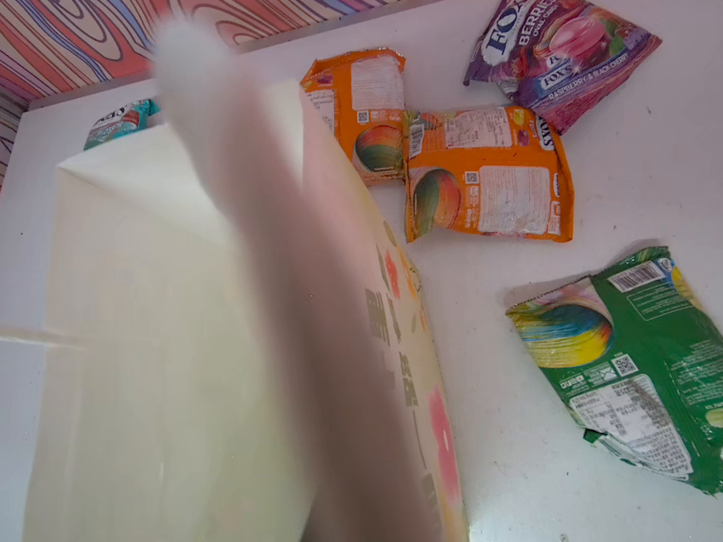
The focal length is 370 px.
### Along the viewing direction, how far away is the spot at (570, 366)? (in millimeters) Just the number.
291

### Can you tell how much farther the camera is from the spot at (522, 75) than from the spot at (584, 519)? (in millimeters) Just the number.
74

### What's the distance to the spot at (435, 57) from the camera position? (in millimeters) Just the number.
424

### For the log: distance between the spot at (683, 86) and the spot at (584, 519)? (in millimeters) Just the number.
362

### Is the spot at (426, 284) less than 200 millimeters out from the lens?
nope

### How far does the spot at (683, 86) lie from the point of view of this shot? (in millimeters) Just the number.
349

